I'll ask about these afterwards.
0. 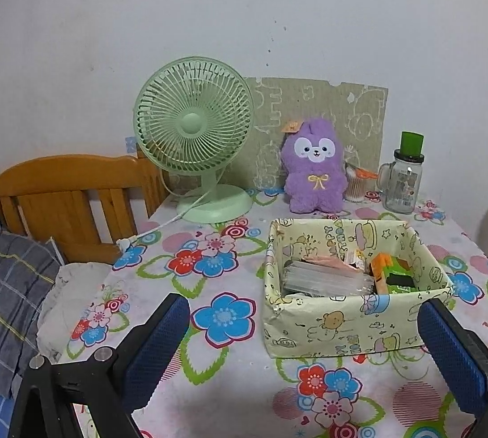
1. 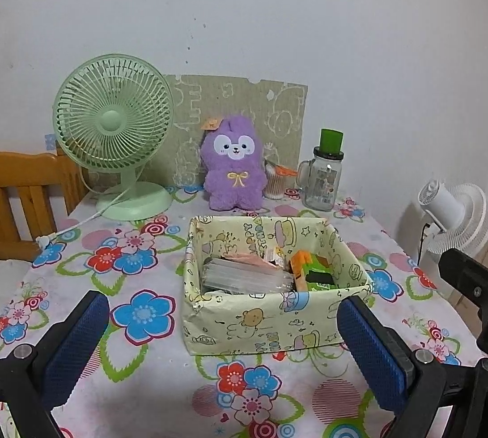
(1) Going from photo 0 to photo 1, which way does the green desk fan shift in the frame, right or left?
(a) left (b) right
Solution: a
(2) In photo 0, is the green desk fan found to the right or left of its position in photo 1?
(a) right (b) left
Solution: a
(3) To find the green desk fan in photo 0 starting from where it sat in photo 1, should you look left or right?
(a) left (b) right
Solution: b
